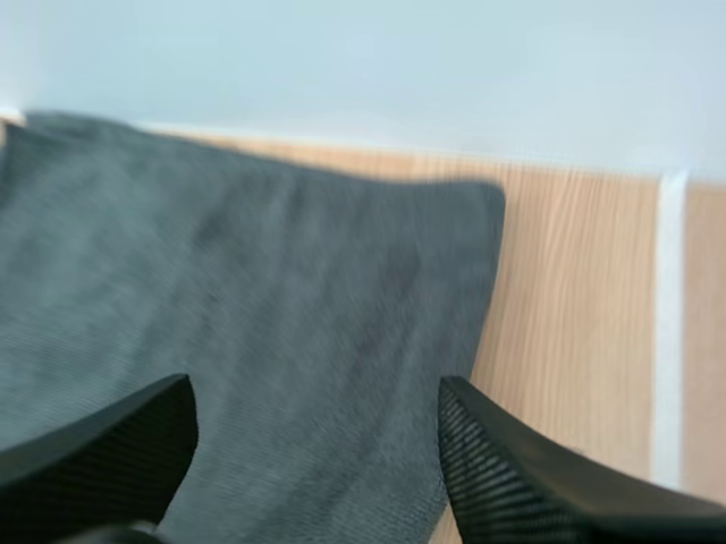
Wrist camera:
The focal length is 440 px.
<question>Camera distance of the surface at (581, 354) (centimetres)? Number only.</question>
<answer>17.5</answer>
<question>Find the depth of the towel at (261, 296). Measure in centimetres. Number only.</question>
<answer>21.6</answer>
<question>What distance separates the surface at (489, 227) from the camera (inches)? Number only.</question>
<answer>7.8</answer>
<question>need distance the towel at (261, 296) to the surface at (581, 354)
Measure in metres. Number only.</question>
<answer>0.145</answer>
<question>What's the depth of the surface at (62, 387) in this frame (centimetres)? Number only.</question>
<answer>22.8</answer>
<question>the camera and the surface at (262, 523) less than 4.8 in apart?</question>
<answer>No</answer>
